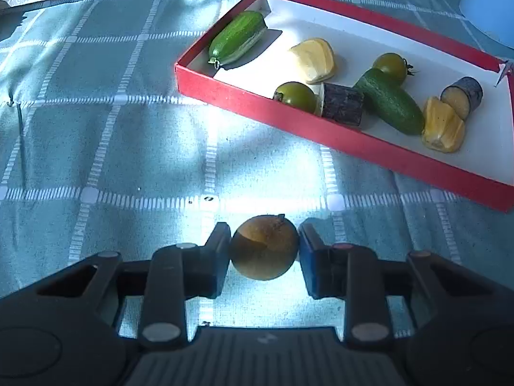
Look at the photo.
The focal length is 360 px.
**Please estimate the real-world length of the dark green cucumber near (387, 99), taking its longest visible dimension. Reply in plain English.**
My estimate is 7.1cm.

